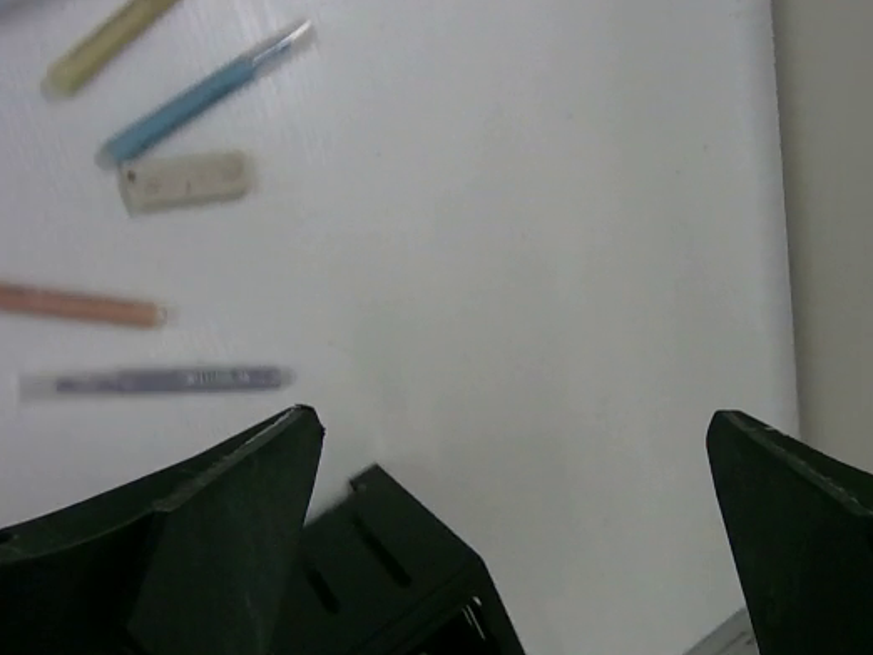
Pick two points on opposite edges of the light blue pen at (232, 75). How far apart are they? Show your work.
Real size ≈ 12.2 cm
Opposite edges: (101, 162), (309, 25)
Size in pixels = √((309 - 101)² + (162 - 25)²) = 249 px
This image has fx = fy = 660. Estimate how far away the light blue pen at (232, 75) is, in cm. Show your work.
Distance = focal length · real size / size in pixels = 660 · 12.2 / 249 = 32.3 cm
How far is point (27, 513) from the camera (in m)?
0.306
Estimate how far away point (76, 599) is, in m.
0.069
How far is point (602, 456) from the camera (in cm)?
50.0
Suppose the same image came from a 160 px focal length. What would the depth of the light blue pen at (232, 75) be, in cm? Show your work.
Distance = focal length · real size / size in pixels = 160 · 12.2 / 249 = 7.8 cm
